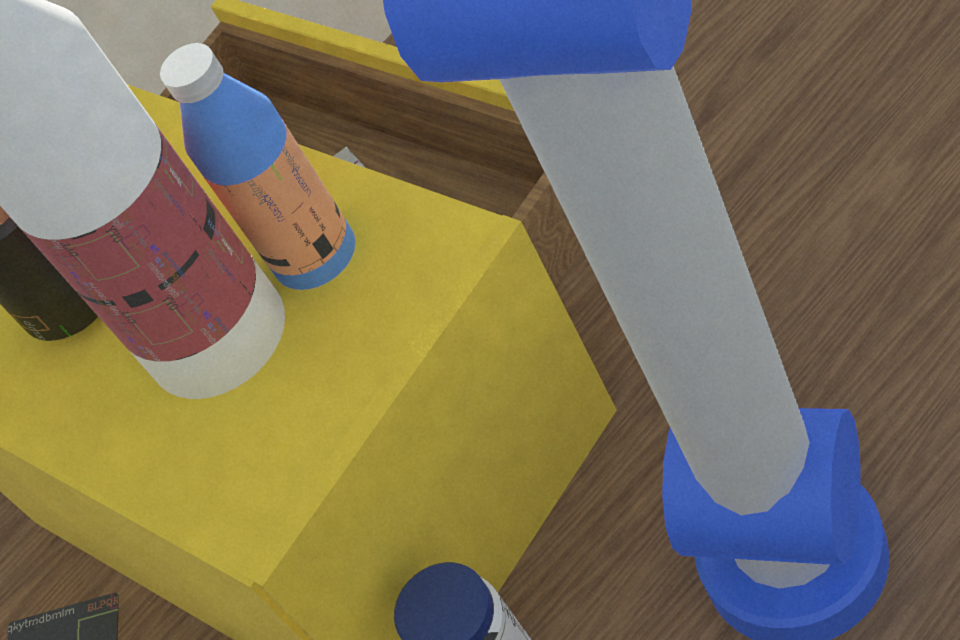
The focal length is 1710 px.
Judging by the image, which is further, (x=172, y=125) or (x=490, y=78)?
(x=172, y=125)

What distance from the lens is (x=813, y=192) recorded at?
1.185 m

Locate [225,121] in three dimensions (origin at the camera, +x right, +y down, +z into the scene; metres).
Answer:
(-0.134, -0.105, 0.899)

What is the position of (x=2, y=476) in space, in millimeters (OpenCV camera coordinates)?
(-316, 103, 1128)

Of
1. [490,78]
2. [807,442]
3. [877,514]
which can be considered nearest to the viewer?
[490,78]

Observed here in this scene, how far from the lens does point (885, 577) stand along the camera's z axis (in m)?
0.999

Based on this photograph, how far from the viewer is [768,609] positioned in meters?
0.982

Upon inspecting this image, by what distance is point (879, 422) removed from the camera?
106.7 cm

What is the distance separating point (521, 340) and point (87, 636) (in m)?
0.392

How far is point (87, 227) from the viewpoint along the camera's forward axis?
854mm

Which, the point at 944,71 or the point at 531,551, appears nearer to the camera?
the point at 531,551

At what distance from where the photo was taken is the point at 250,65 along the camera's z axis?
4.031 feet

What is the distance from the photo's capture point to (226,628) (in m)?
1.105

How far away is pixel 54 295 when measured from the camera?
1007 millimetres

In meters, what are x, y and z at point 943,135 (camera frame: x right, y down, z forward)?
(0.319, -0.127, 1.176)

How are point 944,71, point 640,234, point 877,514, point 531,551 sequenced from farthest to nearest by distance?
point 944,71
point 531,551
point 877,514
point 640,234

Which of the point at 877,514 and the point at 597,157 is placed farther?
the point at 877,514

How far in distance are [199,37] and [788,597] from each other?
877 mm

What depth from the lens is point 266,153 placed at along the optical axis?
91.7 centimetres

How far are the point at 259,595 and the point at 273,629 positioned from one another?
8.1cm

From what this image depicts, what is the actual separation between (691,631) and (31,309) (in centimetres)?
43.9

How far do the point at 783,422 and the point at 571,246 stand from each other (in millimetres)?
246

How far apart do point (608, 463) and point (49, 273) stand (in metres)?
0.376
